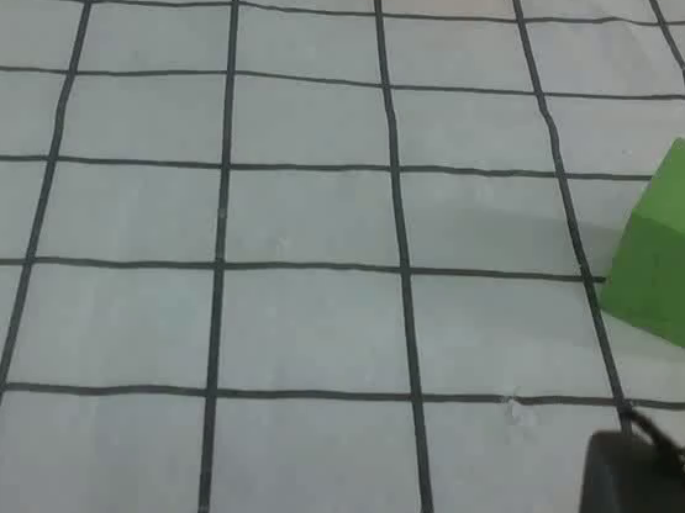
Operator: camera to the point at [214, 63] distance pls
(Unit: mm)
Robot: 349 millimeters
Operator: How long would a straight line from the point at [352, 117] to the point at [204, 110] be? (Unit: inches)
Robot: 1.8 inches
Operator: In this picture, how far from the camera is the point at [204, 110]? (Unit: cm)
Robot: 33.3 centimeters
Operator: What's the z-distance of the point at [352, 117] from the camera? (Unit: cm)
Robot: 33.7 centimeters
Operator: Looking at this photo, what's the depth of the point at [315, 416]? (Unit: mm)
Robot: 260 millimeters
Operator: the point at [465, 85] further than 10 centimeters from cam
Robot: Yep
